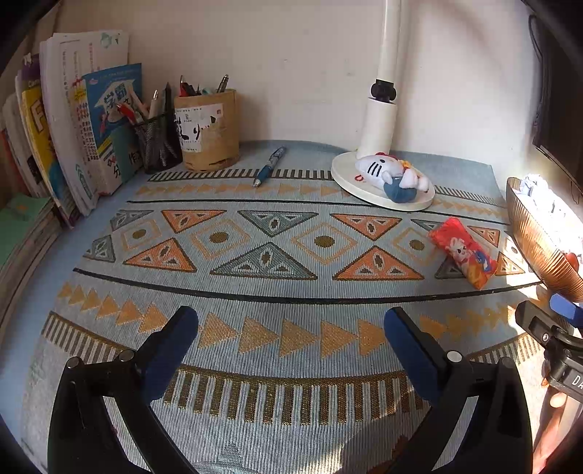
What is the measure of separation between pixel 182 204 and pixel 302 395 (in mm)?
242

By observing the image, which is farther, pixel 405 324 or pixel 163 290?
pixel 163 290

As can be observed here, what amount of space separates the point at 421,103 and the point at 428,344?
40.9 centimetres

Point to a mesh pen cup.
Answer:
(158, 145)

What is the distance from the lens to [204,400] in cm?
10.4

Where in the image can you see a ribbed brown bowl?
(528, 233)

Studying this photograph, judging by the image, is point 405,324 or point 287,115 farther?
point 287,115

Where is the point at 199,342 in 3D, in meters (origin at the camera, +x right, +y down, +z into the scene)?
(-0.061, 0.067, 0.133)

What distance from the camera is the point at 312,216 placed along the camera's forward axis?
9.32 inches

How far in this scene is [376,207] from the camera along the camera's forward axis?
25.3 centimetres

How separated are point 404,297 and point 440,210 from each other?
17.7 cm

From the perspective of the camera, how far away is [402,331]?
0.278 feet

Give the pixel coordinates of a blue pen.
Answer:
(269, 166)

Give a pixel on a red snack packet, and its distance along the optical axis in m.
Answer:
(463, 251), 0.174 m

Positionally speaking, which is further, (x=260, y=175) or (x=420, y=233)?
(x=260, y=175)

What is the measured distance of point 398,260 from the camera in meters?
0.19

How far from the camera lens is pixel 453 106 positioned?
27.8cm

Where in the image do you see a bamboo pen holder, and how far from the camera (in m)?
(207,131), 0.272 m

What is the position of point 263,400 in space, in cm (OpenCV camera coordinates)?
(-1.5, 9.3, 10.8)

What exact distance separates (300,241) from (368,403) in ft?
0.48

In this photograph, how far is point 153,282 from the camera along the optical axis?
16.7 centimetres

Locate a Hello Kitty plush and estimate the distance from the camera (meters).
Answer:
[394, 175], 0.220 meters

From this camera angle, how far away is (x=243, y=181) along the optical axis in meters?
0.29
